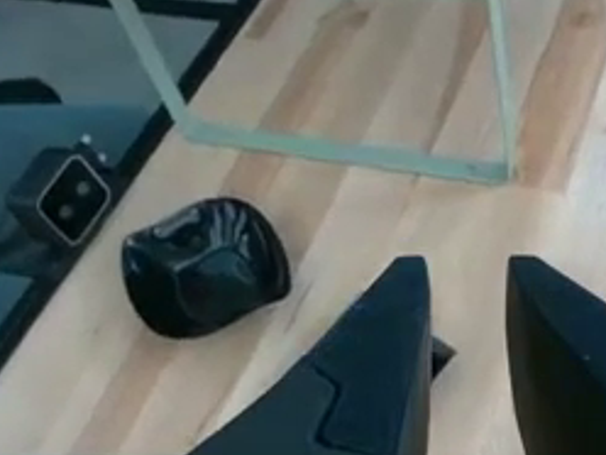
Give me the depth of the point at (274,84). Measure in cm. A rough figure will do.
56
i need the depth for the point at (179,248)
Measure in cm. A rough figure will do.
46
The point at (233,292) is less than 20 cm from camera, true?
No.
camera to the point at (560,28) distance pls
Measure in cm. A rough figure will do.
51
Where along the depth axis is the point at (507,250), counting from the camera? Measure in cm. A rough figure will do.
43
